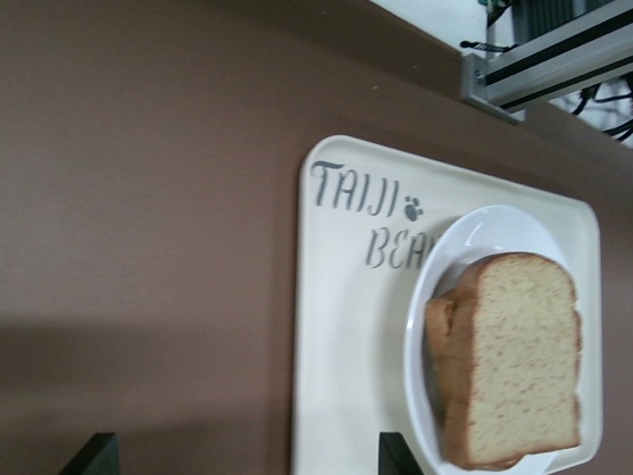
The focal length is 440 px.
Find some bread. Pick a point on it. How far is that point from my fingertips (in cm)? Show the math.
Where the fingertips would meet: pixel (249, 441), depth ≈ 16.4 cm
Bread: pixel (502, 332), depth ≈ 29.1 cm
Forward = object depth − fingertip depth = 29.1 − 16.4 = 12.7 cm
Right of the fingertips ≈ 16.0 cm
Down from the fingertips ≈ -2.4 cm
Straight-line distance = √(forward² + right² + down²) = √(12.7² + 16.0² + (-2.4)²) = 20.6 cm
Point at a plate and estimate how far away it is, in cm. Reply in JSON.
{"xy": [494, 230], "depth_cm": 34.9}
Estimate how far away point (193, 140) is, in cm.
25.1
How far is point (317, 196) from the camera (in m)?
0.292
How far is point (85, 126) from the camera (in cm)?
22.2
